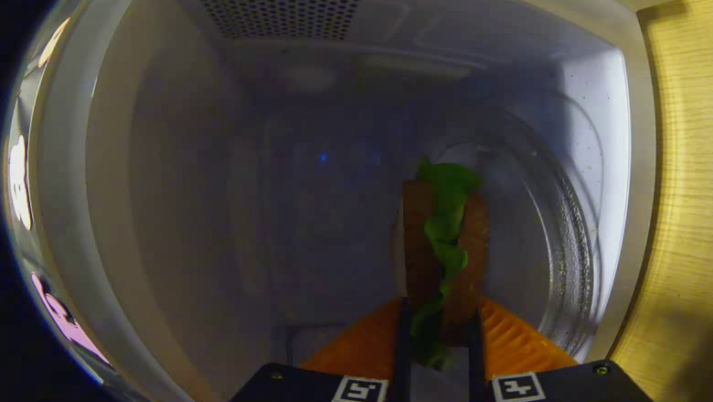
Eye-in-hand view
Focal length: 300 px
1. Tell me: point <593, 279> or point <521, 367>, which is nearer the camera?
point <521, 367>
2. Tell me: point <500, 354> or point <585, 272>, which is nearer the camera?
point <500, 354>
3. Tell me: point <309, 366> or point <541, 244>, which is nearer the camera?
point <309, 366>
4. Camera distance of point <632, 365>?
about 3.8 inches
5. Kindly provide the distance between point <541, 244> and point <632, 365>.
about 5.3 inches
